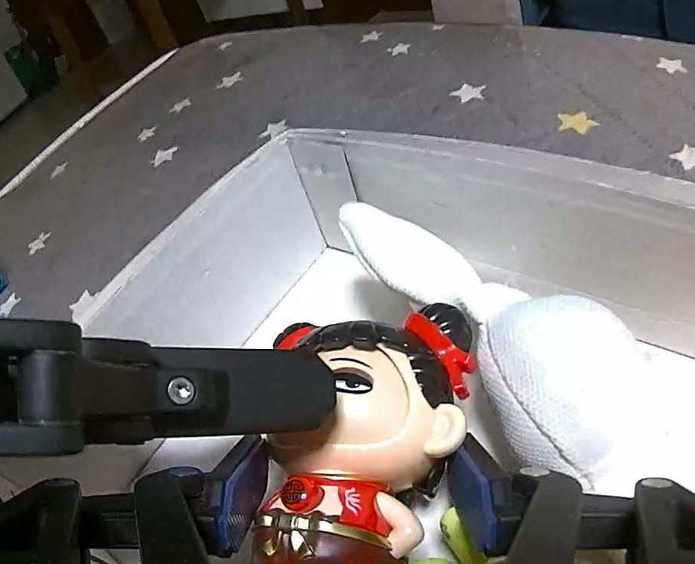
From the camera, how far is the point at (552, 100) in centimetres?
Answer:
about 32.2 cm
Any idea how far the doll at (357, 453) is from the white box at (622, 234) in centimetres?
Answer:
about 11.0 cm
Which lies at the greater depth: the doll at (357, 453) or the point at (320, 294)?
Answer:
the point at (320, 294)
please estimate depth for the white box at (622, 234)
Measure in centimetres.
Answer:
about 16.6 cm
